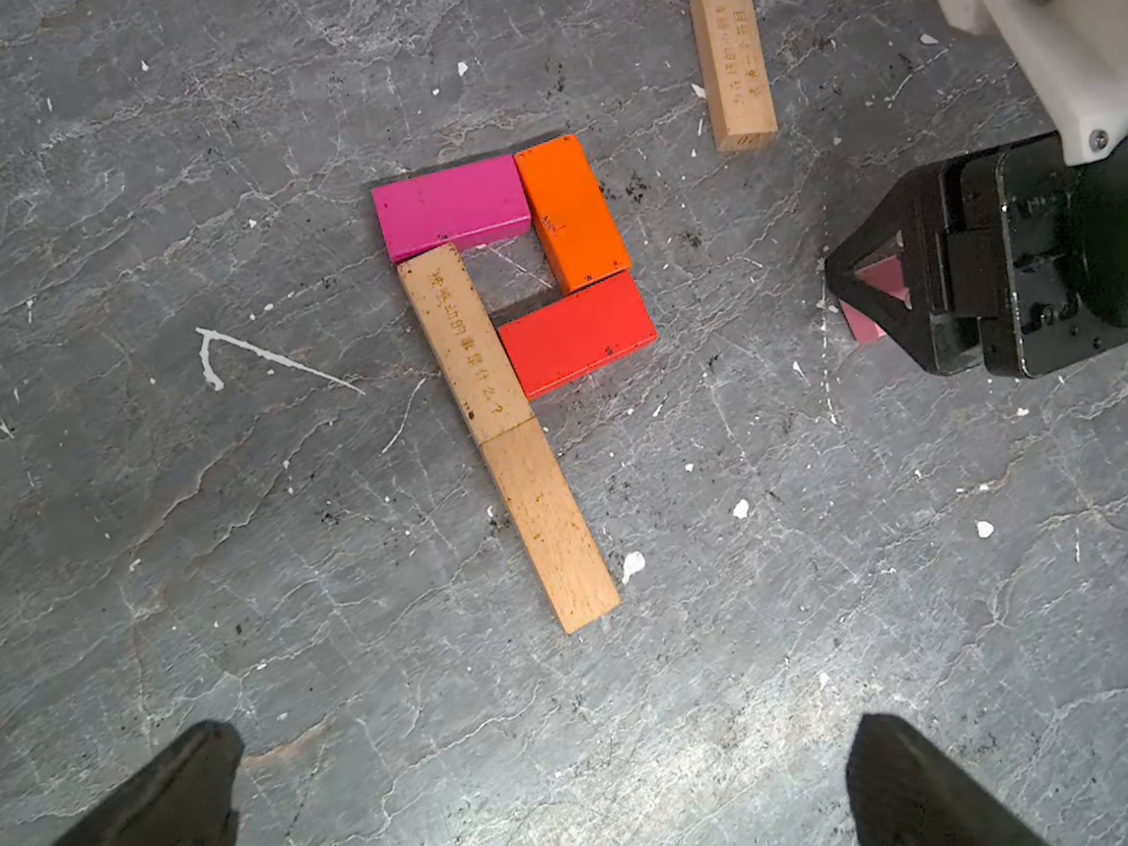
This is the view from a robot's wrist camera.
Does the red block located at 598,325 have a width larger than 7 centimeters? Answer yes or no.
No.
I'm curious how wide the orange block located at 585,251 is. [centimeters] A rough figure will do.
3 centimeters.
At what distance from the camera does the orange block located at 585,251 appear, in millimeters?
274 millimeters.
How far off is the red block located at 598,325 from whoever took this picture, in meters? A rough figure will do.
0.27 meters.
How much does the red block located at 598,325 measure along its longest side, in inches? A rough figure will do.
2 inches.
